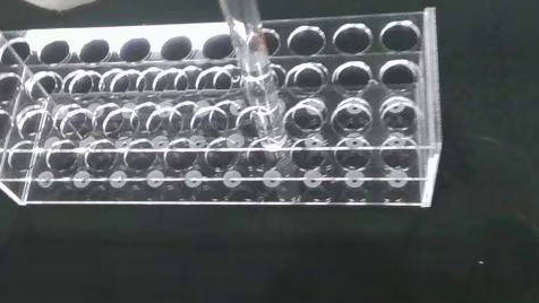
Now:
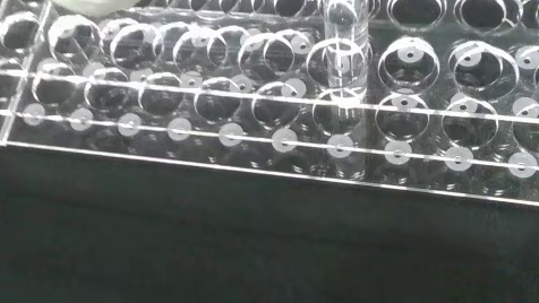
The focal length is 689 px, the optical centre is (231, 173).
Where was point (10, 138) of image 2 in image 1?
[29, 199]
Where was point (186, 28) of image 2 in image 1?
[153, 107]
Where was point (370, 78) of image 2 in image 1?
[285, 129]
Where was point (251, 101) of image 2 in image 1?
[204, 153]
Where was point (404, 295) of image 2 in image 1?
[326, 278]
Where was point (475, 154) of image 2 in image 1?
[365, 174]
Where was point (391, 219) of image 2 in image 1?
[313, 226]
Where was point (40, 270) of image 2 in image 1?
[62, 293]
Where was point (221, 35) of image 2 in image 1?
[177, 109]
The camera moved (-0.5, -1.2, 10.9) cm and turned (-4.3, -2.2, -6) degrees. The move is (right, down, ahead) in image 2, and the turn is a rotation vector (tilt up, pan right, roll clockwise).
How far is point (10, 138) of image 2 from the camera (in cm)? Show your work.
In image 1: (29, 199)
Lens distortion: small
Corrected for the turn = (29, 199) rotated by (4.3, 2.2, 6) degrees = (58, 128)
Shift in x = 58 - 10 = 48 px
Pixels from centre = 58 - 231 = -173 px
Depth = (focal length * move right - pixels from centre * move ahead) / shift = (689 * (-0.5) - (-173) * 10.9) / 48 = (-344.5 - (-1885.7)) / 48 = 1541.2 / 48 = 32.1 cm
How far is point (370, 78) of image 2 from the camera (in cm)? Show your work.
In image 1: (285, 129)
Lens distortion: small
Corrected for the turn = (285, 129) rotated by (4.3, 2.2, 6) degrees = (319, 84)
Shift in x = 319 - 370 = -51 px
Pixels from centre = 319 - 231 = 88 px
Depth = (focal length * move right - pixels from centre * move ahead) / shift = (689 * (-0.5) - 88 * 10.9) / (-51) = (-344.5 - 959.2) / (-51) = -1303.7 / (-51) = 25.6 cm
